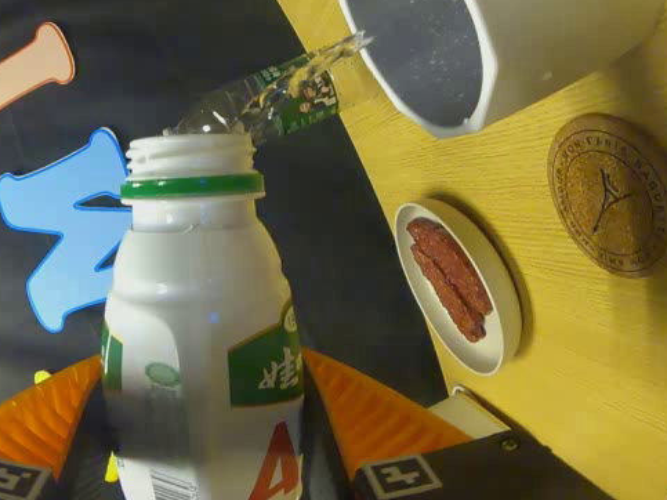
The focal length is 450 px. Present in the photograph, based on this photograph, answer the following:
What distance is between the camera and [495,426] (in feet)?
1.407

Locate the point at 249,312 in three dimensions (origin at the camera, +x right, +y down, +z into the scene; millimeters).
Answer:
(-19, 17, 104)

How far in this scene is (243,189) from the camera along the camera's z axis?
0.335ft

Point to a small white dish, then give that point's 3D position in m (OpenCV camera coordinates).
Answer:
(459,285), at (0.103, 0.035, 0.360)

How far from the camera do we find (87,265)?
72.8 centimetres

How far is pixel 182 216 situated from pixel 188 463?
0.074 meters

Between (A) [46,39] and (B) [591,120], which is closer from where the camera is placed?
(B) [591,120]

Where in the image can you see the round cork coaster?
(616, 195)

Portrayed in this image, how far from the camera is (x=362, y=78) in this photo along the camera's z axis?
323 millimetres

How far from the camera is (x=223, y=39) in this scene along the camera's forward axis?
0.710m

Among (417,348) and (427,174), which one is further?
(417,348)

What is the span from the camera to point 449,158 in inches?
13.45

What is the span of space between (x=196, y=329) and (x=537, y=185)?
215 mm

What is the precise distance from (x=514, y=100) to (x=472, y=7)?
0.029m

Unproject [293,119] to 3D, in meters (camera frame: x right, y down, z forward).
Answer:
(-0.027, -0.109, 0.319)

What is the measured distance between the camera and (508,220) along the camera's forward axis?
0.974 feet

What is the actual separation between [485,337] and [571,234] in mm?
165

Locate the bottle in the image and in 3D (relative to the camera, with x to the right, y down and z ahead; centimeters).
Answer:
[200, 351], at (-2.9, 2.7, 9.8)

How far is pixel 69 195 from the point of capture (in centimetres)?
71.3

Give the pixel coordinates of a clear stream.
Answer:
(283,95)
